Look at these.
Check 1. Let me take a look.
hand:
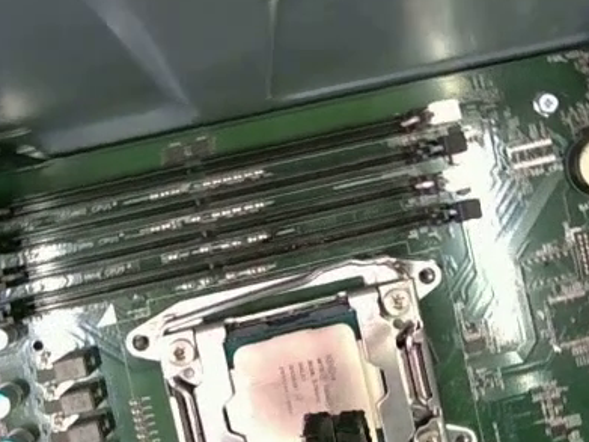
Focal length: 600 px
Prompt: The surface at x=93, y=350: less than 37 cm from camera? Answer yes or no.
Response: Yes

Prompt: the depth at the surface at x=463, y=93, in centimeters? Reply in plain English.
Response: The z-distance from the camera to the surface at x=463, y=93 is 19.7 cm.

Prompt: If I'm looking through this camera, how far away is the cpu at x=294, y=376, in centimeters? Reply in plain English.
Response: Seen from the camera, the cpu at x=294, y=376 lies at a depth of 18.8 cm.

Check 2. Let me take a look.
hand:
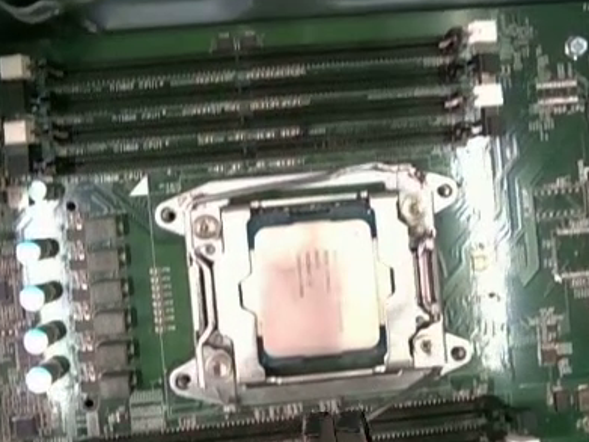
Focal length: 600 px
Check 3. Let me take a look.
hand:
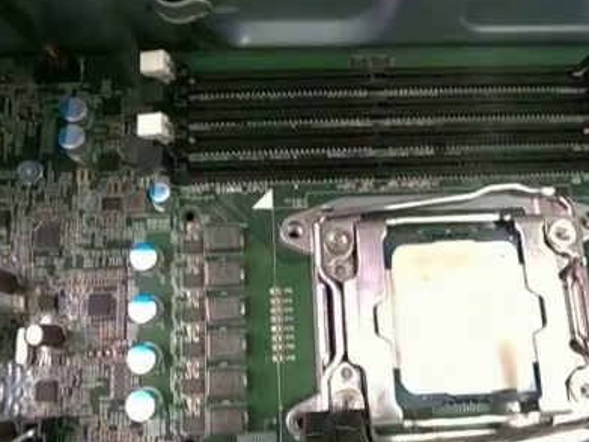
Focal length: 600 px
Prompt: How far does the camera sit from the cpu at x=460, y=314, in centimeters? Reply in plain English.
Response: The cpu at x=460, y=314 has a depth from the camera of 17.5 cm.

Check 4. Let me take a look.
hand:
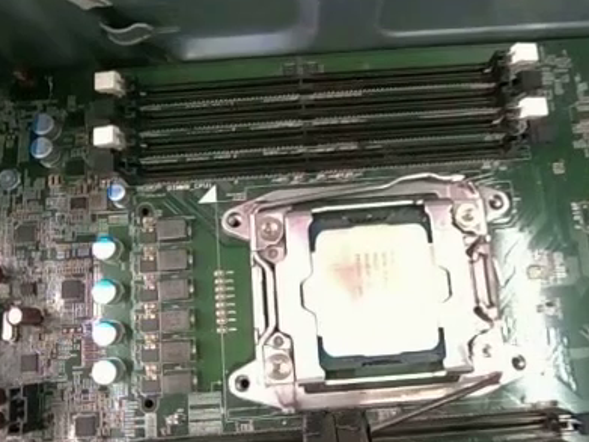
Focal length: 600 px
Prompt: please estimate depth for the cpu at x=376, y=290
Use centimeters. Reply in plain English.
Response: The distance from the camera to the cpu at x=376, y=290 comes out to 20.3 cm.

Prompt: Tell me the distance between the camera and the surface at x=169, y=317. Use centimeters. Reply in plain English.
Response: The surface at x=169, y=317 appears at a camera distance of 20.3 cm.

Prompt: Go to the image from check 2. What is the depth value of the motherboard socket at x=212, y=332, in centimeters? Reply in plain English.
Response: The photo places the motherboard socket at x=212, y=332 at a depth of 20.1 cm.

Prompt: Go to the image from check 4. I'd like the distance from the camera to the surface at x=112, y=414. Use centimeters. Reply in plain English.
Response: The distance from the camera to the surface at x=112, y=414 comes out to 20.4 cm.

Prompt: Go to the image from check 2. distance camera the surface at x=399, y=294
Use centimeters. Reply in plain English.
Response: The depth of the surface at x=399, y=294 is 20.0 cm.

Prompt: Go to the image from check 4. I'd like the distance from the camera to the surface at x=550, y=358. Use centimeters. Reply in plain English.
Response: The depth of the surface at x=550, y=358 is 20.6 cm.

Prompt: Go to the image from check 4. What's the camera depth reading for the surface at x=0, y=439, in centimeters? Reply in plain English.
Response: Relative to the camera, the surface at x=0, y=439 sits at a depth of 20.2 cm.

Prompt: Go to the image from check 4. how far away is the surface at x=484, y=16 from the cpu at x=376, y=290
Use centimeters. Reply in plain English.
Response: The direct distance between the cpu at x=376, y=290 and the surface at x=484, y=16 works out to 10.6 cm.

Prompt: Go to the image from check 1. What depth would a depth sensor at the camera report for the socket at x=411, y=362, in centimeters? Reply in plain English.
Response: The socket at x=411, y=362 lies at roughly 19.1 cm from the camera.

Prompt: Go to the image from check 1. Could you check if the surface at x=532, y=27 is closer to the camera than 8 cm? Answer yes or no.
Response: No

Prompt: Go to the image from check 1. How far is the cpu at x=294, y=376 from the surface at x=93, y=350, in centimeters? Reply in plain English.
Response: The segment joining the cpu at x=294, y=376 and the surface at x=93, y=350 has a length of 6.4 cm.

